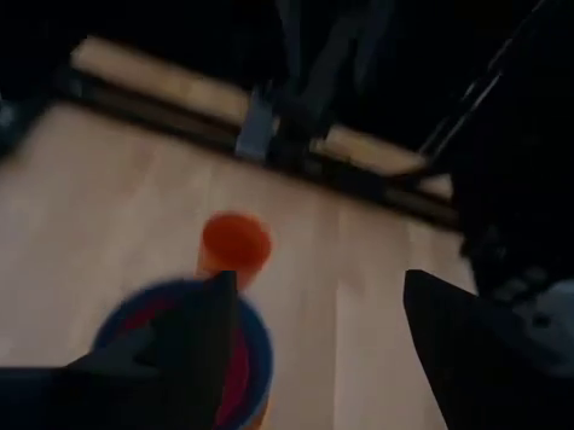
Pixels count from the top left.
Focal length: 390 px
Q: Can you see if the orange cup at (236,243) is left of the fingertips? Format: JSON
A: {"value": true}
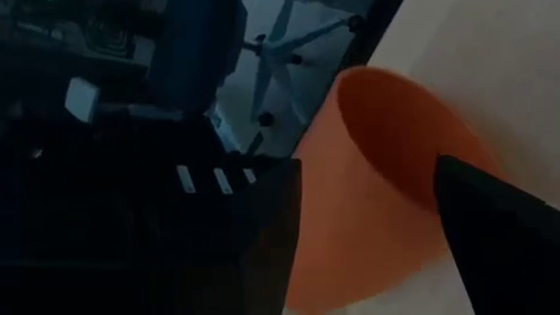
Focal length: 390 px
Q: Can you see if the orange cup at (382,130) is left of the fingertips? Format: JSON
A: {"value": false}
